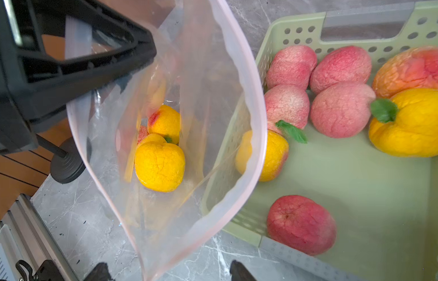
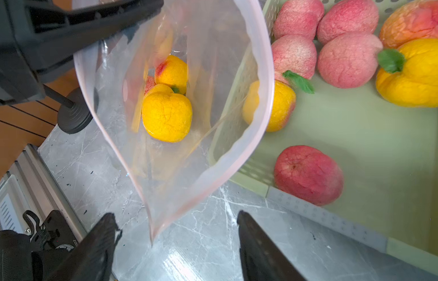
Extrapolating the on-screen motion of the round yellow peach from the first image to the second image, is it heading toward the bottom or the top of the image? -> the top
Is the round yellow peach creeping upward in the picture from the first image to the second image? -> yes
